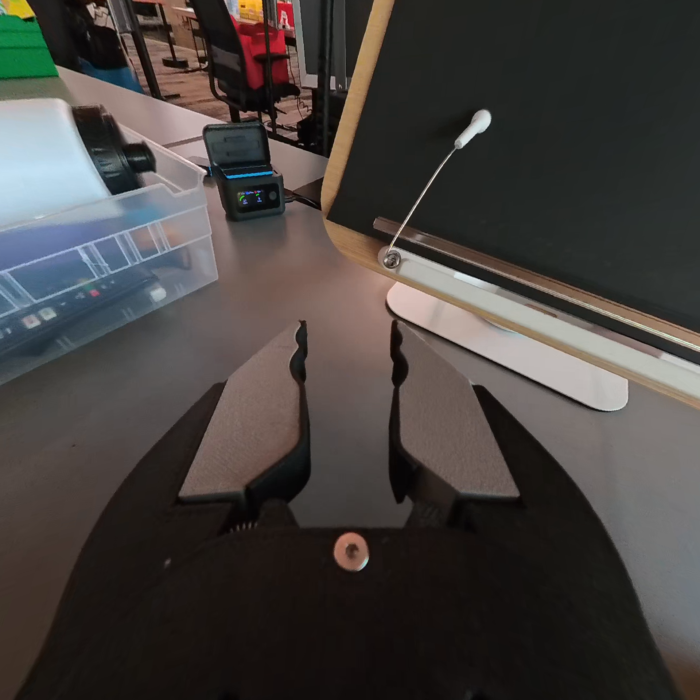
### Could you estimate how far the spot at (509, 95) is from the camera? Round it. Reply in plain English.
From the look of it, the spot at (509, 95) is 16 centimetres from the camera.

### Which sits further from the lens, the spot at (461, 98) or the spot at (103, 668)? Reply in plain English.
Of the pair the spot at (103, 668) and the spot at (461, 98), the one farther out is the spot at (461, 98).

### I need to know if the spot at (263, 453) is closer than 17 centimetres to the camera.
Yep.

### Give me the range from the camera to the spot at (175, 248). Round it. Reply in plain English.
From where the picture was taken, the spot at (175, 248) is about 25 centimetres away.

### Measure how far the spot at (436, 391) and the spot at (664, 130) are from each other. Round it. Reply in plain English.
The vector from the spot at (436, 391) to the spot at (664, 130) has a length of 18 centimetres.

